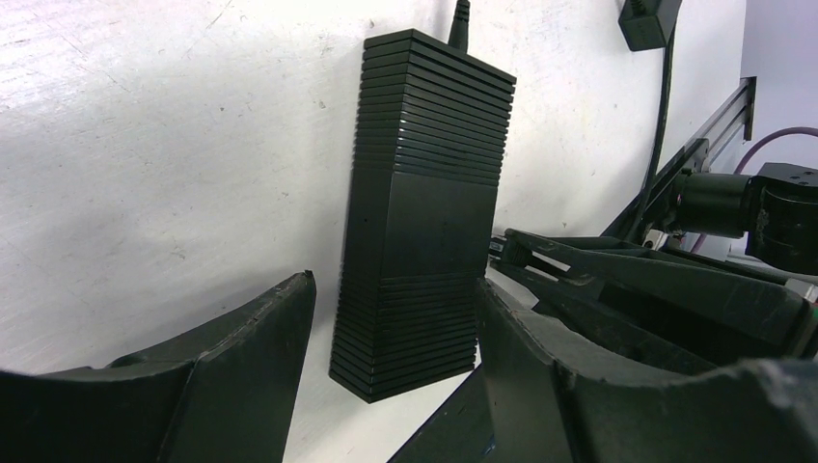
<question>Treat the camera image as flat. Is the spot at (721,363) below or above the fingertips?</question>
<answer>The spot at (721,363) appears below the fingertips in the camera image.</answer>
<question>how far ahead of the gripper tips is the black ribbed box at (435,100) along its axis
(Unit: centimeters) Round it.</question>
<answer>The black ribbed box at (435,100) is 6 centimeters ahead.</answer>
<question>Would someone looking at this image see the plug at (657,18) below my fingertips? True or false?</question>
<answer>False.</answer>
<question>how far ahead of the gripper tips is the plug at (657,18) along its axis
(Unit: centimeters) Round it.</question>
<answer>The plug at (657,18) is 22 centimeters ahead.</answer>
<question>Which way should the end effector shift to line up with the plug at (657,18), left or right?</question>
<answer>From what I can see, right.</answer>
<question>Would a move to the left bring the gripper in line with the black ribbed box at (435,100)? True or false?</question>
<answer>False.</answer>
